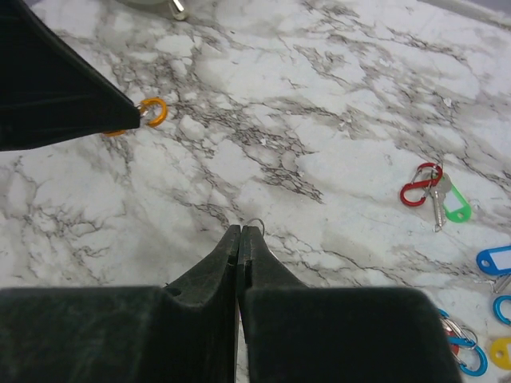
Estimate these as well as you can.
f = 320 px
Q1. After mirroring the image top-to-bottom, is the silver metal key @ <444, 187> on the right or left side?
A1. Right

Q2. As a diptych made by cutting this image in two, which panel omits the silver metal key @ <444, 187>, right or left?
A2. Left

